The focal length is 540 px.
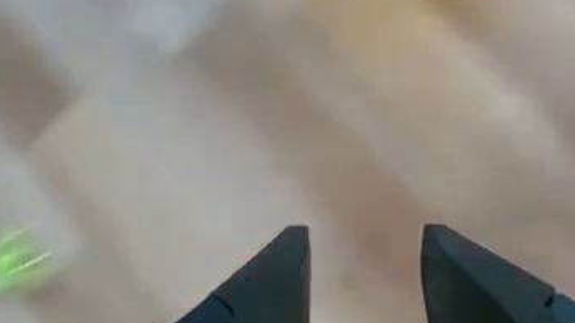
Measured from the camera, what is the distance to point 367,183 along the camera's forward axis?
22.1 centimetres

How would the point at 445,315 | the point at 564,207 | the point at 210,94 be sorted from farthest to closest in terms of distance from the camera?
1. the point at 210,94
2. the point at 564,207
3. the point at 445,315

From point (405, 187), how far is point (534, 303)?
14.9 cm

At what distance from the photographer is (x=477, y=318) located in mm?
76

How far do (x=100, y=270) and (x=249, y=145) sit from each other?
0.285 feet

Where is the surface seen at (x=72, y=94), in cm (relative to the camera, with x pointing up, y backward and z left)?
(3.1, -25.0, 9.7)

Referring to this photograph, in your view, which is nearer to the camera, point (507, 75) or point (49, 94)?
point (507, 75)

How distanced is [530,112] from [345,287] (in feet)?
0.337

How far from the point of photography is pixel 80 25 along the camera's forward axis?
250 mm

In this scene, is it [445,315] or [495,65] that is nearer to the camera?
[445,315]

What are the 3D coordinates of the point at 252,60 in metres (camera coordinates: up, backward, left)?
(0.043, -0.233, 0.015)

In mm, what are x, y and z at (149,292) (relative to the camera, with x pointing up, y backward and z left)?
(-57, -239, 60)

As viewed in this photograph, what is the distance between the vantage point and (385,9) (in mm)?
222

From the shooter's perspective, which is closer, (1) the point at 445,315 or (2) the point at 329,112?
(1) the point at 445,315

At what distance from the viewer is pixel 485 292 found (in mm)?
74

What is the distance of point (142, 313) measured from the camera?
0.239 meters

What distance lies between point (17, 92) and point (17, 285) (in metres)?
0.088

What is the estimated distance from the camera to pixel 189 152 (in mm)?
237

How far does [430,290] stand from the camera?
9.7 centimetres

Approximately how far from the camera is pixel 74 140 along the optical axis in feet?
0.816

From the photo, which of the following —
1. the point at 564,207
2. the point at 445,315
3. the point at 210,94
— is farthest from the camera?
the point at 210,94

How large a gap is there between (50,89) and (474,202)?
0.634 ft

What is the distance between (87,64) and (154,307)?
0.113 m
